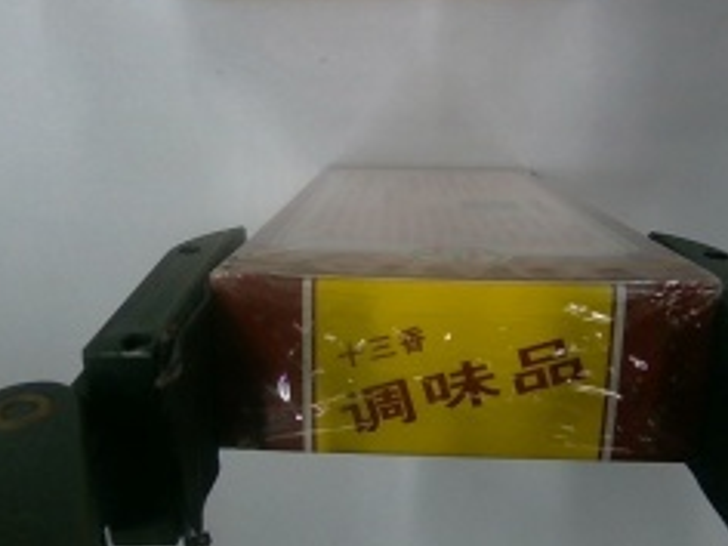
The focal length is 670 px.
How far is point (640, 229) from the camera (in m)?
0.199
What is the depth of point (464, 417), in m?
0.074
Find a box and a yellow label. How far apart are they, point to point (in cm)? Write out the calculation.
Box: pixel (455, 319), depth ≈ 7.1 cm
Yellow label: pixel (461, 365), depth ≈ 7.2 cm
Offset across the image ≈ 0.5 cm
Depth offset = 7.2 - 7.1 = 0.1 cm
Total distance = √(offset across the image² + depth offset²) = √(0.5² + 0.1²) = 0.5 cm
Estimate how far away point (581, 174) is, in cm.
19.7
